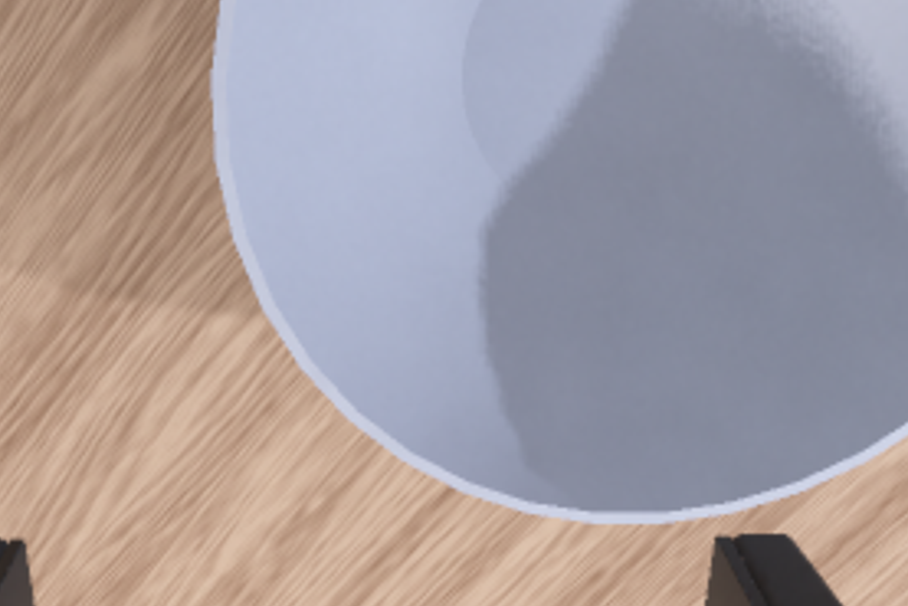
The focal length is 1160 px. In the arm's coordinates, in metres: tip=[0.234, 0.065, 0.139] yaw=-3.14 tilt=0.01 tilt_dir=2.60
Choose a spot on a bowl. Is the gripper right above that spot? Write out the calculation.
Bowl: pixel (673, 132)
Going straight down, the gripper lands at: (360, 167)
Gap right in the image ≈ 0.083 m
Gap up in the image ≈ 0.005 m
Image right, in the arm's axes = (cos(yaw), sin(yaw)) = (cos(-3.14), sin(-3.14)) = (-1.000, -0.002)
Image up, in the arm's axes = (-sin(yaw), cos(yaw)) = (0.002, -1.000)
Move = gap right × image right + gap up × image up = 0.083 × (-1.000, -0.002) + 0.005 × (0.002, -1.000) = (-0.083, -0.005) m
Goal = tip + move = (0.234, 0.065) + (-0.083, -0.005) = (0.151, 0.060) m
Distance to move = √((-0.083)² + (-0.005)²) = 0.083 m
Lined up (within 0.02 m)? 0.083 ≥ 0.02, so no
